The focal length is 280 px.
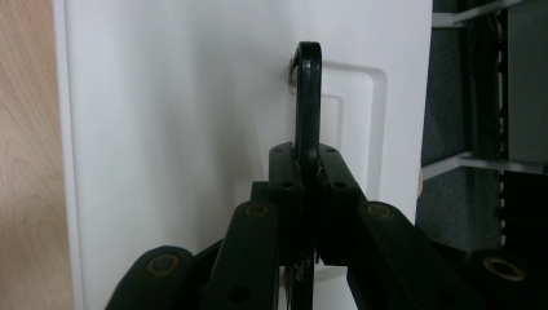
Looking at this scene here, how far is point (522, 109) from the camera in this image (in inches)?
51.63

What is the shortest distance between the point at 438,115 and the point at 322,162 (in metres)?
1.63

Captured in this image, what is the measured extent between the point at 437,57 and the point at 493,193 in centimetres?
107.2

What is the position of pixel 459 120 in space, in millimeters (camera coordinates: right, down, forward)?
(1041, -190, 1563)

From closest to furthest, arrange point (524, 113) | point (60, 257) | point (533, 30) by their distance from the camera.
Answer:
point (60, 257) < point (533, 30) < point (524, 113)

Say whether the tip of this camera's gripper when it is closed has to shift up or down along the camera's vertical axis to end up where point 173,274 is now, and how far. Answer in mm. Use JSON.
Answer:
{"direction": "down", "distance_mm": 17}

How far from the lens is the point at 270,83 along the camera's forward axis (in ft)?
0.59

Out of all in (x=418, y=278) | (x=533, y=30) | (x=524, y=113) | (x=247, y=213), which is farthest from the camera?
(x=524, y=113)

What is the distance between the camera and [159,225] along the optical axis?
0.544 feet

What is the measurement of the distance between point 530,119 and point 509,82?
19.7 centimetres

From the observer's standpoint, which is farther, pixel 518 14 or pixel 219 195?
pixel 518 14

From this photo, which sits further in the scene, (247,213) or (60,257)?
(60,257)

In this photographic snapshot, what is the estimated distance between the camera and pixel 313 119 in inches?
3.56

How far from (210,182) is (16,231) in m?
0.17

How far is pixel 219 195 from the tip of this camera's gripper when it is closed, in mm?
80

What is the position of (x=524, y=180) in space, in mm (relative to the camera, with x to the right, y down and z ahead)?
(1616, 165, 1798)

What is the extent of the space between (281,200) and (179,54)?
0.388 feet

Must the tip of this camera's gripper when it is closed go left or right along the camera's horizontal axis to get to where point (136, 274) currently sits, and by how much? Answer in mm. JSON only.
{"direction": "left", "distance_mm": 36}

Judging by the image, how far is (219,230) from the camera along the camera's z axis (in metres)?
0.18

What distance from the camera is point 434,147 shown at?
4.834ft

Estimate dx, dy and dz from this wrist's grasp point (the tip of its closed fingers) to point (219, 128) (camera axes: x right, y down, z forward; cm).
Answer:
(-4.2, -2.3, 6.0)

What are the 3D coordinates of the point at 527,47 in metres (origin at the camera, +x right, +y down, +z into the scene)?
(1.118, -0.473, 1.228)

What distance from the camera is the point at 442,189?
1558 millimetres

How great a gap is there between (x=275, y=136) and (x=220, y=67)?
55mm

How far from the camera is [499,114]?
1.72m

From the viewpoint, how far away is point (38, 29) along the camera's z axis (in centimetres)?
21.0

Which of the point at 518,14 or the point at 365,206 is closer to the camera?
the point at 365,206
